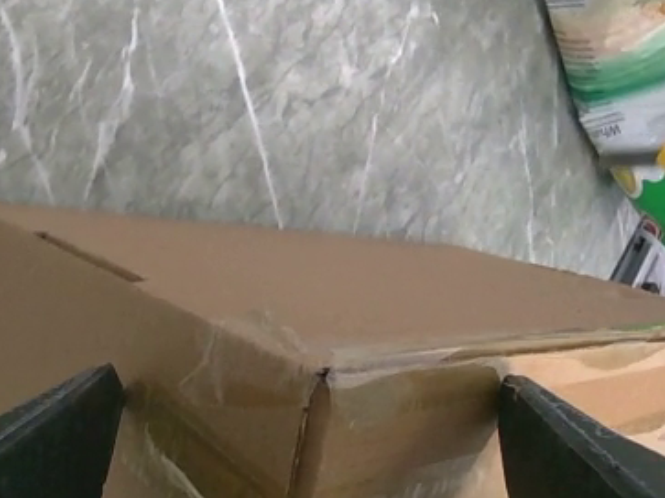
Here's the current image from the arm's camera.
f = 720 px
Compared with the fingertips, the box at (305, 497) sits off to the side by 0.2 cm to the right.
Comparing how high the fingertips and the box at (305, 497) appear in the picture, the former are higher.
